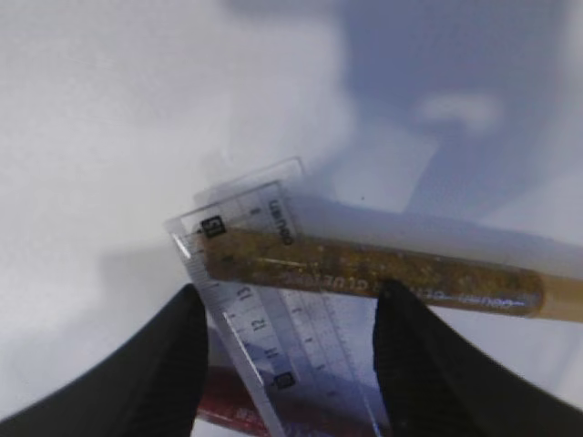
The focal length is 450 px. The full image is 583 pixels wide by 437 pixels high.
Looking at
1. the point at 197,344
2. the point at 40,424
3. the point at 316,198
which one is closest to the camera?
the point at 40,424

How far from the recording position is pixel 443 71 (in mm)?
120

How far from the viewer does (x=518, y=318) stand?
14.8cm

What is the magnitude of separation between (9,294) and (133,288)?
0.033m

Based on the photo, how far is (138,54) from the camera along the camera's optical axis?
0.110 meters

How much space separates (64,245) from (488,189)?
0.397 feet

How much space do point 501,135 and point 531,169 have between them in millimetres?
15

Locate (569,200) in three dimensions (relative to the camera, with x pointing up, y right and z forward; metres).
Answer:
(0.000, 0.084, 0.137)

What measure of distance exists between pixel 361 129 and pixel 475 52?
0.036 metres

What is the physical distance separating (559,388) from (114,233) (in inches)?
6.28

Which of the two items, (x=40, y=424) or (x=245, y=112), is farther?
(x=245, y=112)

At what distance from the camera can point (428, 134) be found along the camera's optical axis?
125 mm

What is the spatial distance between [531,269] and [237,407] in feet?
0.327

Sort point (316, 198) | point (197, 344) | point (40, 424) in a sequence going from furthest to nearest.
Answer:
1. point (316, 198)
2. point (197, 344)
3. point (40, 424)

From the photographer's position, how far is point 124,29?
108 mm

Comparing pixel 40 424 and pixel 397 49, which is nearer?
pixel 40 424

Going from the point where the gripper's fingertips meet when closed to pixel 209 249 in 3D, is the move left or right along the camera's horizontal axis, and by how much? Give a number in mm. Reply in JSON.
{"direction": "left", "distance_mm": 21}

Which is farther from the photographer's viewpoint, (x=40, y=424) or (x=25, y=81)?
(x=25, y=81)

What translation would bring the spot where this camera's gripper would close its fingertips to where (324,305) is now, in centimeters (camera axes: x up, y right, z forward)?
(-0.6, 1.1, 1.4)

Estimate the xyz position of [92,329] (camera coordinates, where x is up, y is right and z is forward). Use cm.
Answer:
(-3.7, -5.8, 13.1)

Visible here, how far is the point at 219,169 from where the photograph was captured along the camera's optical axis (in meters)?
0.120

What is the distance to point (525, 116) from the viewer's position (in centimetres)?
12.7

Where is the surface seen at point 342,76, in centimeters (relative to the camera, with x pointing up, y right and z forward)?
(3.2, 1.3, 11.7)

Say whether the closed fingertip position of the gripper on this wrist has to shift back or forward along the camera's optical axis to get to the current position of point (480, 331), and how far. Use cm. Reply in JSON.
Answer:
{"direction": "forward", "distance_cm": 2.7}

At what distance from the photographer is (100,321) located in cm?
13.1

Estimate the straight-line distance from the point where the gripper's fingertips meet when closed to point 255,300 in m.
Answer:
0.012

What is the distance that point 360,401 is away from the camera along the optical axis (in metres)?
0.148
